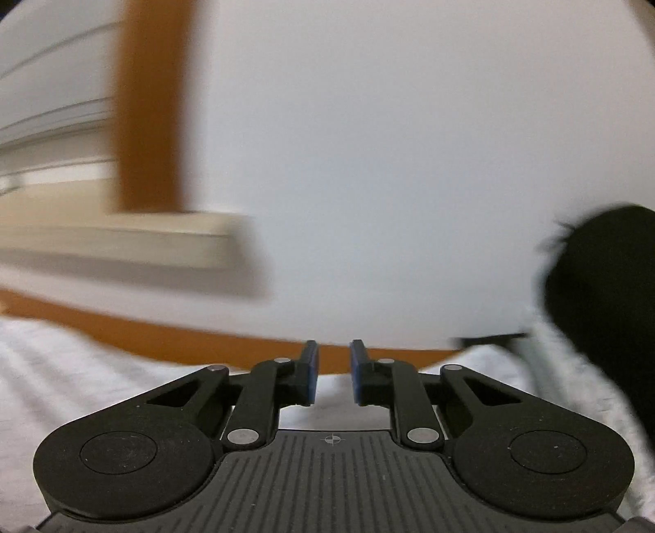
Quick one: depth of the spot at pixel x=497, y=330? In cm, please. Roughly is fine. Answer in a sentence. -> The z-distance from the camera to the spot at pixel x=497, y=330 is 26 centimetres.
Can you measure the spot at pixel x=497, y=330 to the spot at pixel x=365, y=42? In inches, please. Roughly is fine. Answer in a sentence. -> The Euclidean distance from the spot at pixel x=497, y=330 to the spot at pixel x=365, y=42 measures 10 inches.
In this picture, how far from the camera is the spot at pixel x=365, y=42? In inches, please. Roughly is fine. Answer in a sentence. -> The z-distance from the camera to the spot at pixel x=365, y=42 is 6 inches.
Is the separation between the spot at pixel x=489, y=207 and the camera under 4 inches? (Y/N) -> N
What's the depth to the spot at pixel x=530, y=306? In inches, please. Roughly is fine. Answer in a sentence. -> From the lens, the spot at pixel x=530, y=306 is about 10 inches away.
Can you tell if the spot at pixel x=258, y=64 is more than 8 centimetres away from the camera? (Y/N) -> Y
